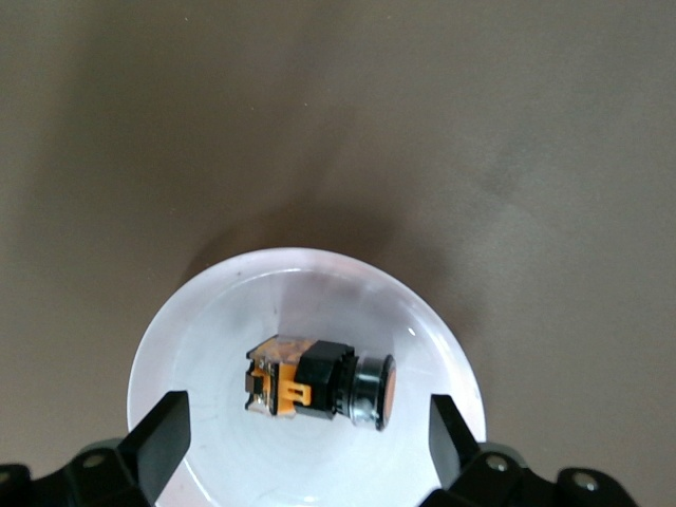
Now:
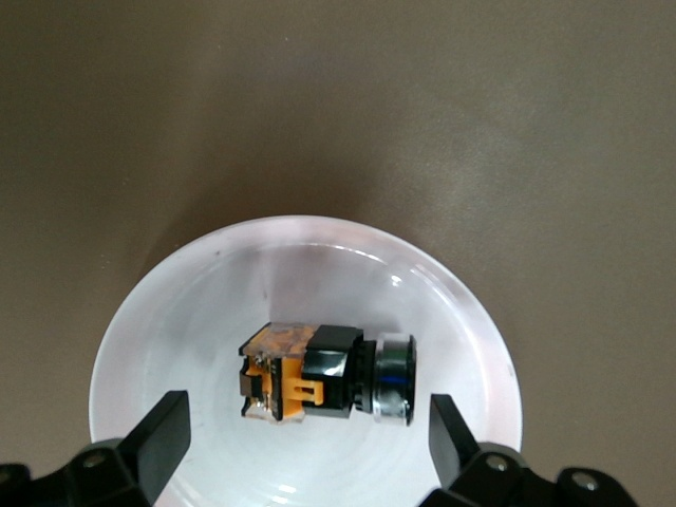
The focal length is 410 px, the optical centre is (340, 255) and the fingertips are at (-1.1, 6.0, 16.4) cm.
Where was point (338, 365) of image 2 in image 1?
[325, 374]
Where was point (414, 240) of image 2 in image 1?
[404, 279]
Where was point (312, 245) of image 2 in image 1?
[316, 273]
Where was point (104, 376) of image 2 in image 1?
[141, 368]
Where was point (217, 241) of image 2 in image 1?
[238, 264]
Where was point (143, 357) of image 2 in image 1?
[173, 355]
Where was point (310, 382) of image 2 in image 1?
[300, 386]
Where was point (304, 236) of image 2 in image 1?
[310, 265]
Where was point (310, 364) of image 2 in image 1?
[302, 371]
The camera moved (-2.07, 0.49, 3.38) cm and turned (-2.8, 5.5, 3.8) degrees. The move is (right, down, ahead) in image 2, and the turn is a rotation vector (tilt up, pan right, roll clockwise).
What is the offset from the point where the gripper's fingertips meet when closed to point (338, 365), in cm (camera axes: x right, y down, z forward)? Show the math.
In image 1: (325, 374)
Lens distortion: small
Without the rotation = (325, 374) rotated by (2.8, -5.5, -3.8) degrees = (293, 355)
Shift in x = 293 - 338 = -45 px
Pixels from centre = 293 - 340 = -47 px
Depth = (focal length * move right - pixels from centre * move ahead) / shift = (410 * (-2.07) - (-47) * 3.38) / (-45) = (-848.7 - (-158.86)) / (-45) = -689.84 / (-45) = 15.3 cm
Right of the camera = (x - centre x) * depth / focal length = (338 - 340) * 15.3 / 410 = -0.1 cm
Down from the camera = (y - centre y) * depth / focal length = (365 - 255) * 15.3 / 410 = 4.1 cm
Offset = (right, down, depth) - fingertips = (-0.1, 4.1, 15.3) - (-1.1, 6.0, 16.4) = (1.0, -1.9, -1.1) cm
If I closed now, would that point be between the fingertips? no
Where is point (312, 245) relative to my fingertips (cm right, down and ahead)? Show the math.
In image 1: (316, 273)
Lens distortion: small
Without the rotation = (316, 273) rotated by (2.8, -5.5, -3.8) degrees = (277, 256)
Shift in x = 277 - 312 = -35 px
Pixels from centre = 277 - 340 = -63 px
Depth = (focal length * move right - pixels from centre * move ahead) / shift = (410 * (-2.07) - (-63) * 3.38) / (-35) = (-848.7 - (-212.94)) / (-35) = -635.76 / (-35) = 18.2 cm
Right of the camera = (x - centre x) * depth / focal length = (312 - 340) * 18.2 / 410 = -1.2 cm
Down from the camera = (y - centre y) * depth / focal length = (245 - 255) * 18.2 / 410 = -0.4 cm
Offset = (right, down, depth) - fingertips = (-1.2, -0.4, 18.2) - (-1.1, 6.0, 16.4) = (-0.1, -6.4, 1.8) cm
If I closed now, would that point be between the fingertips? no
